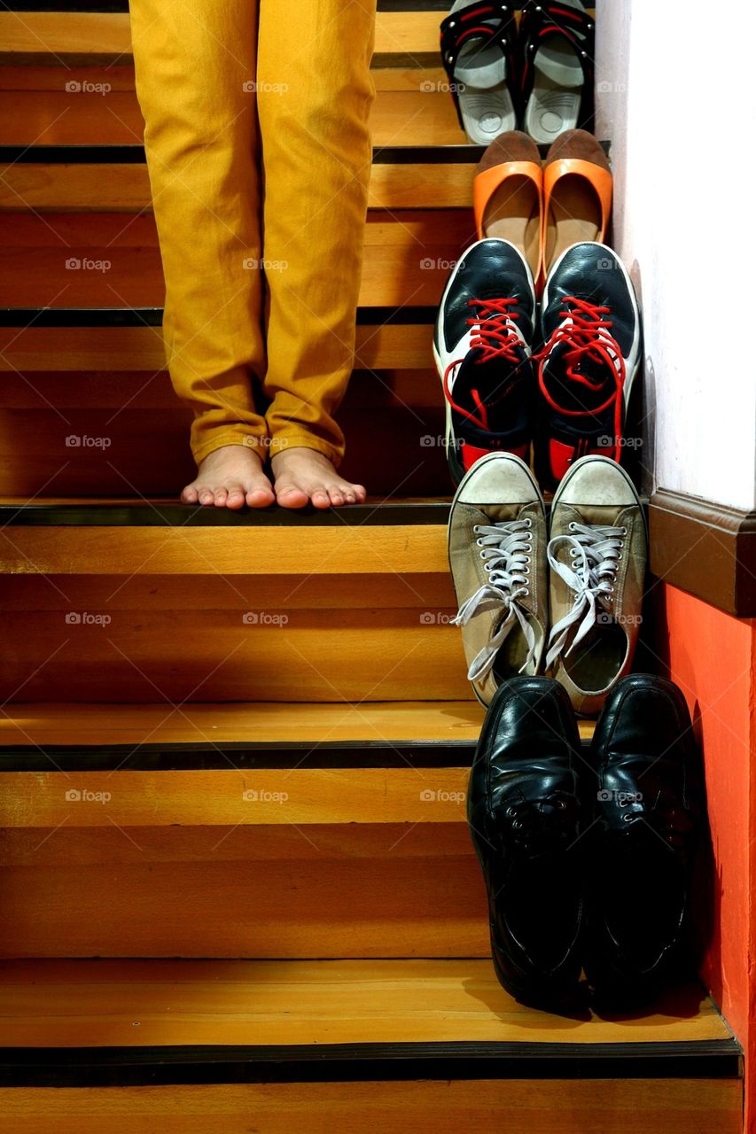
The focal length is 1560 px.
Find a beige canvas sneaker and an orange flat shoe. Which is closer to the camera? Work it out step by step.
Beige canvas sneaker: pixel (594, 579), depth ≈ 146.4 cm
Orange flat shoe: pixel (510, 195), depth ≈ 179.4 cm
Compare the depths: 146.4 < 179.4
Closer to the camera: beige canvas sneaker
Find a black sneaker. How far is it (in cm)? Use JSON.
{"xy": [486, 355], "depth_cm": 156.7}
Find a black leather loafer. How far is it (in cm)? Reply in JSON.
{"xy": [532, 838], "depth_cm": 130.7}
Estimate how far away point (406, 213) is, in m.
1.871
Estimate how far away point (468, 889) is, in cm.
144.2
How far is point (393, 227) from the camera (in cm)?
187.0
